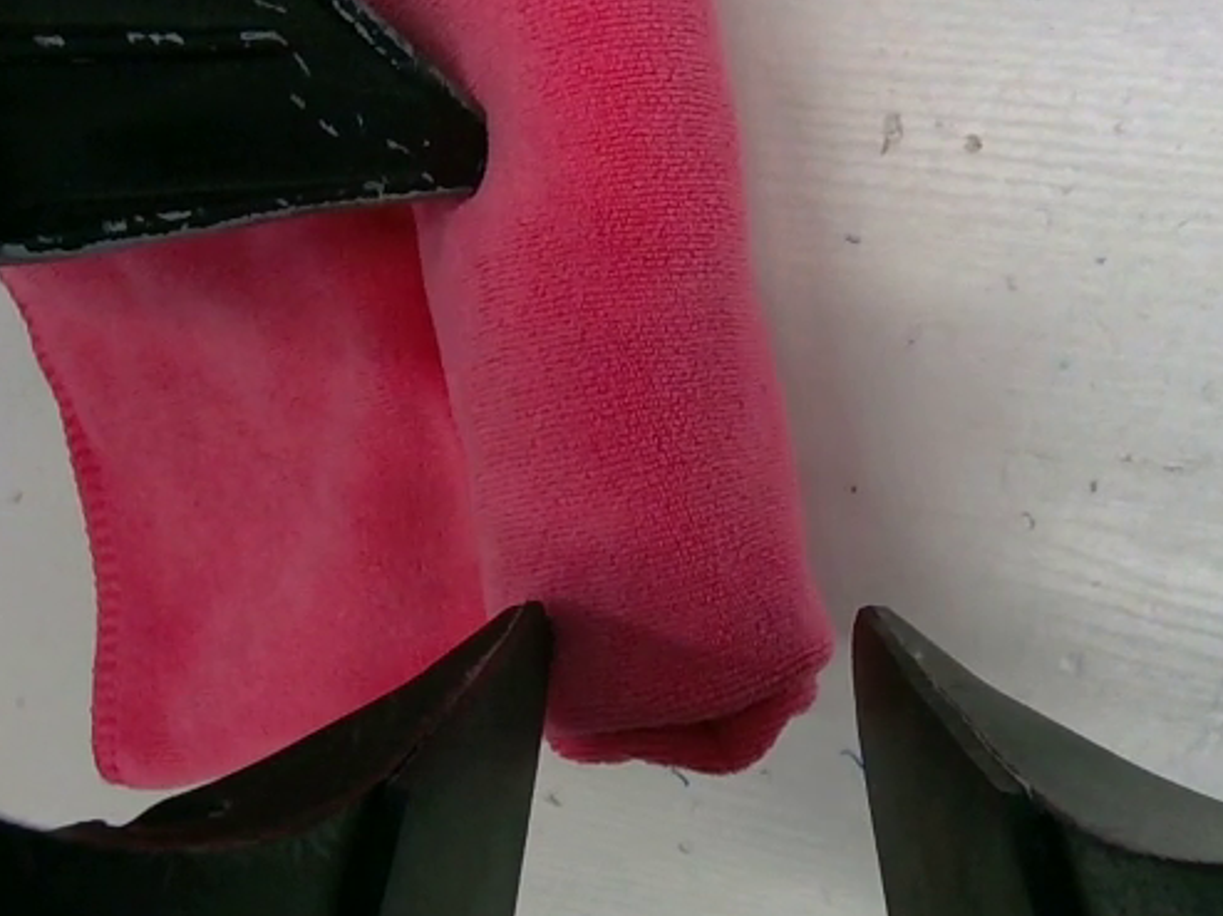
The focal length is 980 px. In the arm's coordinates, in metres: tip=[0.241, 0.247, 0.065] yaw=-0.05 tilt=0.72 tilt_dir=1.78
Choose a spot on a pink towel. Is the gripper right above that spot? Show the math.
Pink towel: at (326, 470)
Spot straight below the gripper: (702, 624)
Gap right in the picture ≈ -0.088 m
Gap up in the picture ≈ 0.017 m
Picture right, in the arm's axes = (cos(yaw), sin(yaw)) = (cos(-0.05), sin(-0.05)) = (0.999, -0.050)
Picture up, in the arm's axes = (-sin(yaw), cos(yaw)) = (0.050, 0.999)
Move = gap right × picture right + gap up × picture up = -0.088 × (0.999, -0.050) + 0.017 × (0.050, 0.999) = (-0.087, 0.021) m
Goal = tip + move = (0.241, 0.247) + (-0.087, 0.021) = (0.154, 0.268) m
Length of the move = √((-0.087)² + 0.021²) = 0.089 m
Lined up (within 0.02 m)? 0.089 ≥ 0.02, so no
